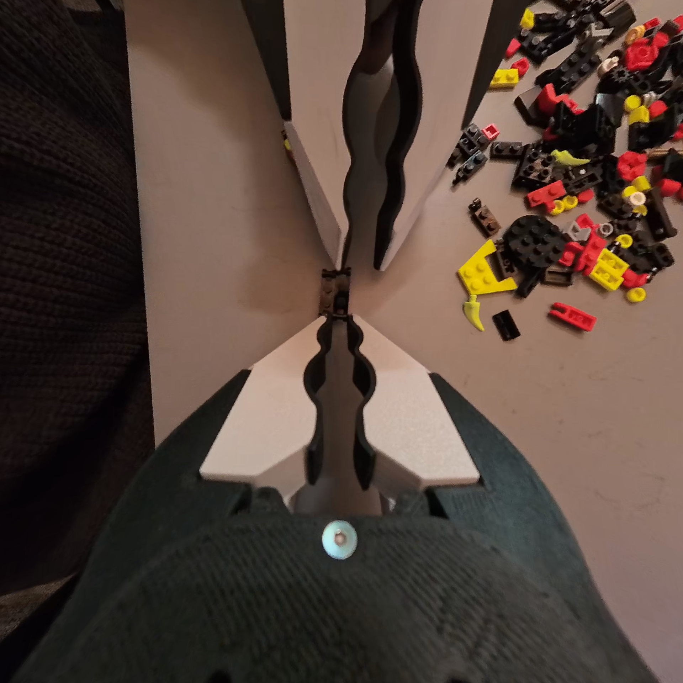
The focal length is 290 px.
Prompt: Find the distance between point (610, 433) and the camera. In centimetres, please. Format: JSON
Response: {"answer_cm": 15.8}

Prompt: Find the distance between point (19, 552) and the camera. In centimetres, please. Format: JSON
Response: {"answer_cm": 16.2}

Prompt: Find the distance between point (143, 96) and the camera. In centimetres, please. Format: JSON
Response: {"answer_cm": 17.2}

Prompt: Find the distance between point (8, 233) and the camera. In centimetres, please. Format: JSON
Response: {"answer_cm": 11.3}

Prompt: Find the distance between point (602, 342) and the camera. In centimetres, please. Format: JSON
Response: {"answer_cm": 16.0}

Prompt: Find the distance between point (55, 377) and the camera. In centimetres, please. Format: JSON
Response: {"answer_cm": 13.3}

